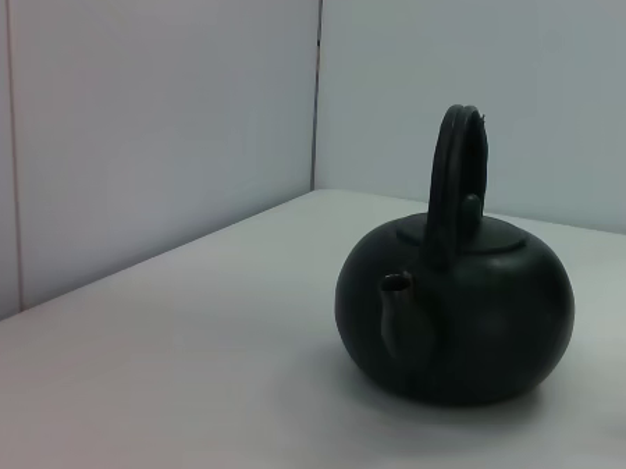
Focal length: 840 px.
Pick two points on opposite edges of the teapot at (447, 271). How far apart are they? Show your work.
True size ≈ 11.7 cm
Opposite edges: (338, 330), (525, 230)
Size in pixels = √((525 - 338)² + (330 - 230)²) = 212 px
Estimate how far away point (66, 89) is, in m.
0.572
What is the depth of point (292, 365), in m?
0.503
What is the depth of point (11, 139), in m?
0.539
